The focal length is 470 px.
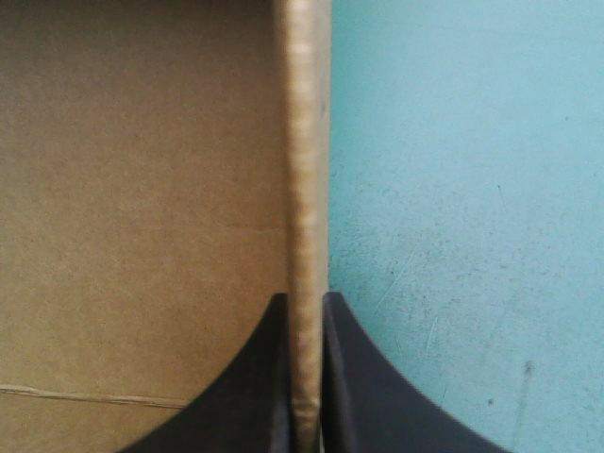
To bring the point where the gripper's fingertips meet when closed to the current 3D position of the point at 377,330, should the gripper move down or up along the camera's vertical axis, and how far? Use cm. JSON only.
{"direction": "down", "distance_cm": 6.9}

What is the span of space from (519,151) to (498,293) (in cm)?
12.7

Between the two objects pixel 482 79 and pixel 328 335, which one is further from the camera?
pixel 482 79

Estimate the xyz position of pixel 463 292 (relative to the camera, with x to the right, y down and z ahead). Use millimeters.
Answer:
(130, 70, 374)

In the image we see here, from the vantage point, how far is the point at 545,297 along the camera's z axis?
1.192 feet

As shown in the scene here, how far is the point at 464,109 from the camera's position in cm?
43.2

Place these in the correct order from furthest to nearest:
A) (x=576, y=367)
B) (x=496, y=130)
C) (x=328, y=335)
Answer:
(x=496, y=130)
(x=576, y=367)
(x=328, y=335)

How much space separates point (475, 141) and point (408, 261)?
12.7 centimetres

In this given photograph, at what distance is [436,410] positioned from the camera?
71 millimetres

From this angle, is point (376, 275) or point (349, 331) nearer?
point (349, 331)

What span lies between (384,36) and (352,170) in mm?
156

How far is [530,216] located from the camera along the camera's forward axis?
0.387 meters

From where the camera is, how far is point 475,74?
44.5 cm

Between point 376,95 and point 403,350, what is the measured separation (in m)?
0.239

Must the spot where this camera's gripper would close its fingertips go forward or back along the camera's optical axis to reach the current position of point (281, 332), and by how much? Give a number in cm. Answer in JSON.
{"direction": "back", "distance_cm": 2.6}

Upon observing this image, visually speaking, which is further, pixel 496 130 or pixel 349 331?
pixel 496 130

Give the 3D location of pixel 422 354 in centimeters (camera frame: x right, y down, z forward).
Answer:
(9.4, 11.6, 36.3)

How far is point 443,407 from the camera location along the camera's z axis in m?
0.348

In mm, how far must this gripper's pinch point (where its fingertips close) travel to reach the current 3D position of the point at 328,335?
29

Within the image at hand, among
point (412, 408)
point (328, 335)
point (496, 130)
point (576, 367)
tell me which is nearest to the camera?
point (412, 408)

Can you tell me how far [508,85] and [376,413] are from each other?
43.1 centimetres

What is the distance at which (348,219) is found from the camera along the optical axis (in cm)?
41.4

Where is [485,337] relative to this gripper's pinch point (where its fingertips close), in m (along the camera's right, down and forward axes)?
(0.140, 0.070, 0.238)

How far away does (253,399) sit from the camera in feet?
0.240

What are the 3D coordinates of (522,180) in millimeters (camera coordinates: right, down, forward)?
(188, -20, 399)

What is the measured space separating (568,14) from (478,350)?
0.333 metres

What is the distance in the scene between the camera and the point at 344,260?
401mm
